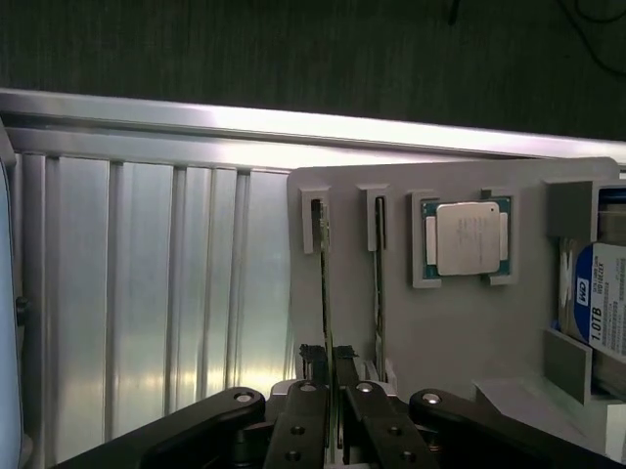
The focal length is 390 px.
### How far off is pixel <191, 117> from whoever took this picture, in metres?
0.236 metres.

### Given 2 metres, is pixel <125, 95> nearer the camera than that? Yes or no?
Yes.

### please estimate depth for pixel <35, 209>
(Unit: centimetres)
24.0 centimetres.

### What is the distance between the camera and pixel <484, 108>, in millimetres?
1076 millimetres.

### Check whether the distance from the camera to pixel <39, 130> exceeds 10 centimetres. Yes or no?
Yes.

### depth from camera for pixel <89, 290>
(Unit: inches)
9.7 inches.

